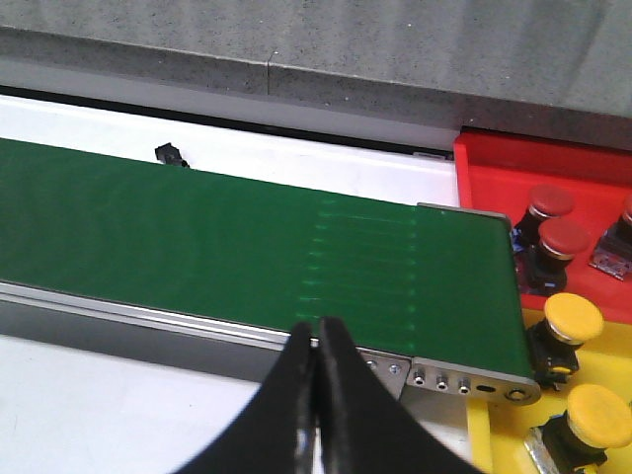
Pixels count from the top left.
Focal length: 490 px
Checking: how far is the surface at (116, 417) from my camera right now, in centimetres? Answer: 34.1 centimetres
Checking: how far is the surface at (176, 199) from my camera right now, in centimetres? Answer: 39.8 centimetres
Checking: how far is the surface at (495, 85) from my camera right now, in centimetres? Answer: 52.8 centimetres
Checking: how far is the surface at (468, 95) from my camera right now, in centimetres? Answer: 51.3 centimetres
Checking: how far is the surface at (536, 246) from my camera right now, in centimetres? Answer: 41.6 centimetres
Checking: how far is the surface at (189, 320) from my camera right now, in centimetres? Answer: 32.2 centimetres
